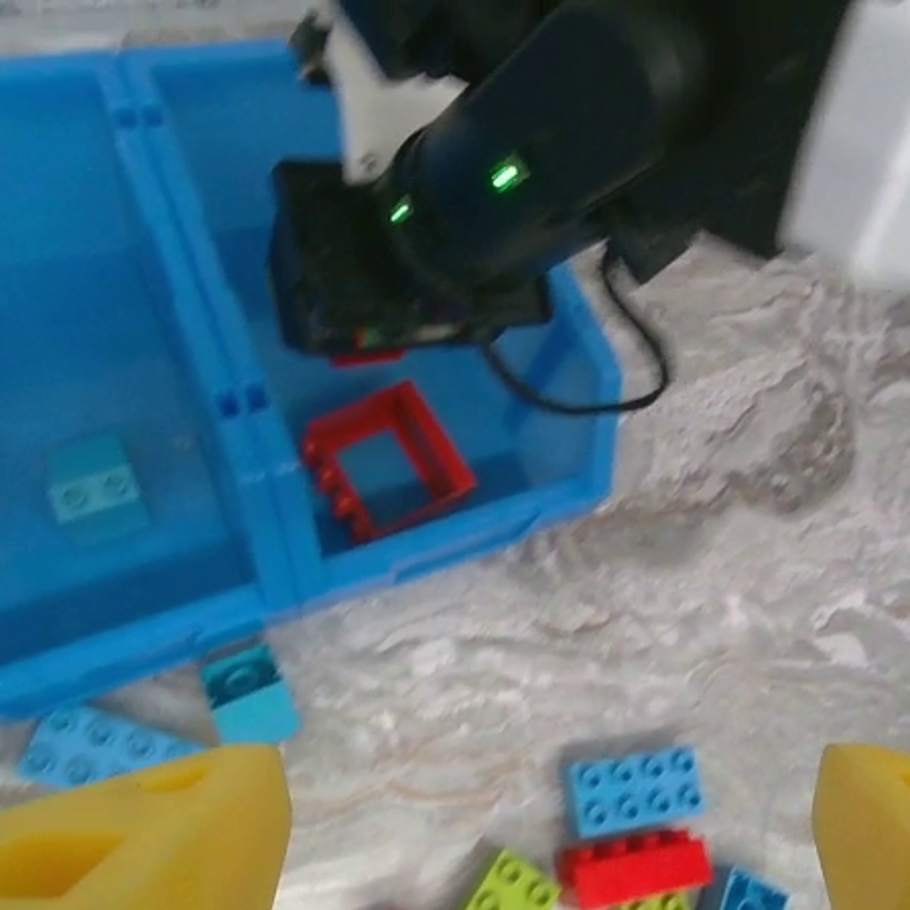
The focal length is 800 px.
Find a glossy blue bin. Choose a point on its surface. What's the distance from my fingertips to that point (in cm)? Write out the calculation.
Where the fingertips would meet: pixel (551, 788), depth ≈ 9.3 cm
Glossy blue bin: pixel (76, 204), depth ≈ 37.3 cm
Forward = object depth - fingertip depth = 37.3 - 9.3 = 28.0 cm
Right of the fingertips ≈ -22.1 cm
Down from the fingertips ≈ -17.0 cm
Total distance = sqrt(forward^2 + right^2 + down^2) = sqrt(28.0^2 + (-22.1)^2 + (-17.0)^2) = 39.5 cm
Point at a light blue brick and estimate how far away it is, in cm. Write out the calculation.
Position in the image: (644, 791)
Edge pixels: (570, 802), (699, 783)
Apparent size = sqrt((699 - 570)^2 + (802 - 783)^2) = 130 px
Physical size ≈ 6.4 cm
Distance from the camera = focal length * physical size / apparent size = 800 * 6.4 / 130 = 39.4 cm
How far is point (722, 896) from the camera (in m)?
0.36
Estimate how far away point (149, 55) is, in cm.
33.2
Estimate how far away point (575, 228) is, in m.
0.21
